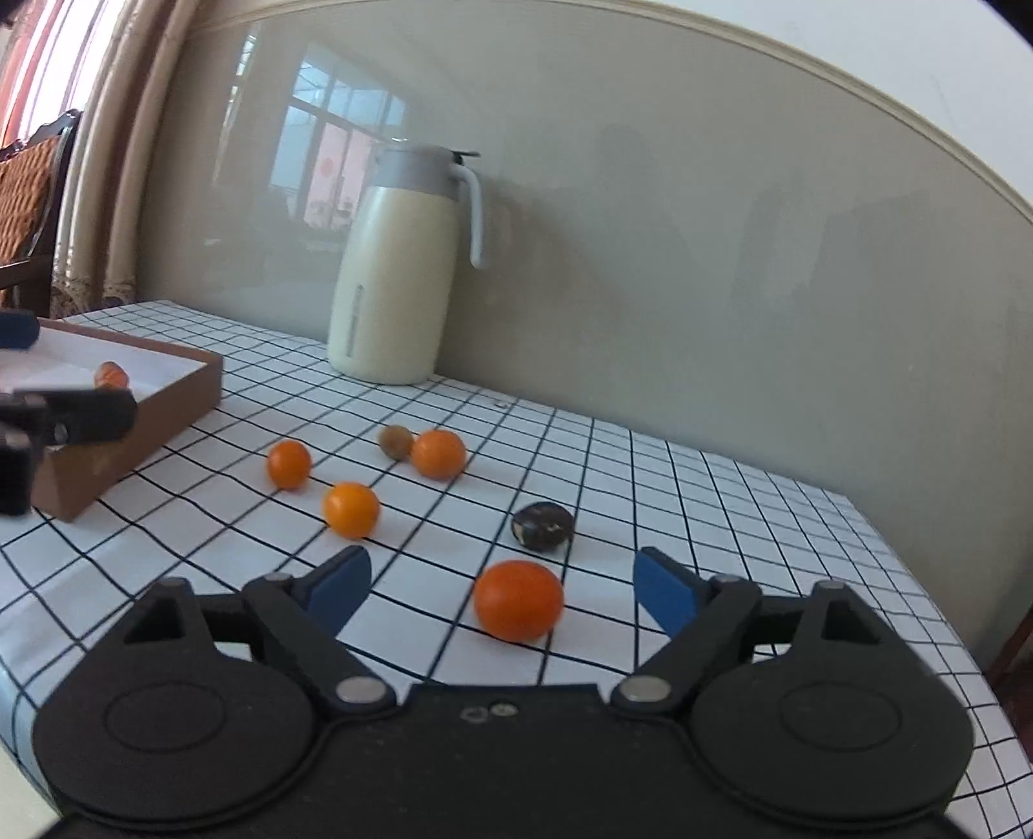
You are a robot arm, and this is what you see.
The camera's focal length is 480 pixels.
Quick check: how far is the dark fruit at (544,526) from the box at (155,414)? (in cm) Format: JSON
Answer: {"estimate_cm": 28.2}
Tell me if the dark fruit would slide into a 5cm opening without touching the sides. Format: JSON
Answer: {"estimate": true}
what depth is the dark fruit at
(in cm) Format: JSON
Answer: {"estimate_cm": 29.2}
